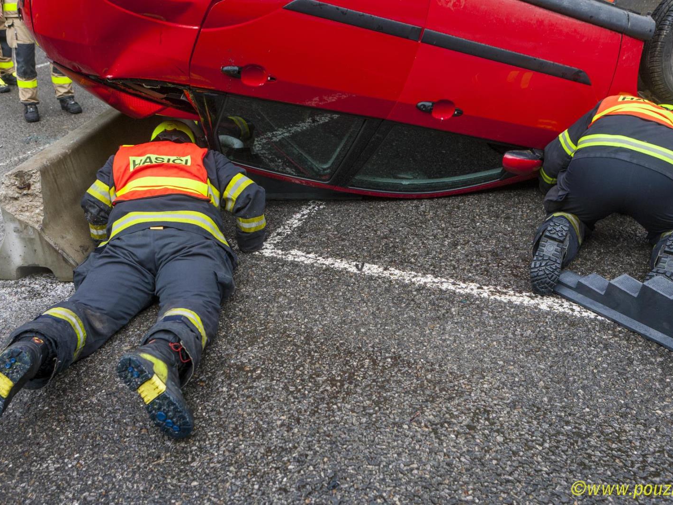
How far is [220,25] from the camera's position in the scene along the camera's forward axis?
2571 mm

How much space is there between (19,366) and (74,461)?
0.35 m

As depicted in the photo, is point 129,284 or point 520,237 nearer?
point 129,284

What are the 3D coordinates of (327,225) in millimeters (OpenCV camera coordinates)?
(-53, -151, 3120)

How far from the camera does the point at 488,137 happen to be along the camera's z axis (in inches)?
124

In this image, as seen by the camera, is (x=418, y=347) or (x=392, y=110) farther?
(x=392, y=110)

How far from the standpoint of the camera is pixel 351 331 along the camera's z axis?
228 centimetres

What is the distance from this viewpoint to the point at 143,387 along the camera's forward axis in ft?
5.66

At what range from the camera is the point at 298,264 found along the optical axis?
277 centimetres

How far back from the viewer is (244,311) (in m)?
2.43

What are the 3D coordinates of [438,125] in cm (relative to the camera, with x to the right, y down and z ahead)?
(56, -70, 303)

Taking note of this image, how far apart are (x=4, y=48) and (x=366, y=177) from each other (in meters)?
5.02

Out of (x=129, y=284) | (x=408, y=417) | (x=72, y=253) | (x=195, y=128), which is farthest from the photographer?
(x=195, y=128)

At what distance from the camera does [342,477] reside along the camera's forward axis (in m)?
1.66

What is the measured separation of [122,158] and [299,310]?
3.79ft

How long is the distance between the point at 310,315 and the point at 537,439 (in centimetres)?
103

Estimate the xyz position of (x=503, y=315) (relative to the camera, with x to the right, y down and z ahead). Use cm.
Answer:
(72, 27, 237)

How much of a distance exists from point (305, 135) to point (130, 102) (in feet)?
3.05

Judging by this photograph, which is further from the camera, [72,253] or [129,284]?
[72,253]

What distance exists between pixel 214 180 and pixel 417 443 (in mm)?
1615

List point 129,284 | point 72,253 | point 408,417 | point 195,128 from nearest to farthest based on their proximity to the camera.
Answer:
1. point 408,417
2. point 129,284
3. point 72,253
4. point 195,128

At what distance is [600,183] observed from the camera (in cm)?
258

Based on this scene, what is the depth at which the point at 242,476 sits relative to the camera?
1.67 meters
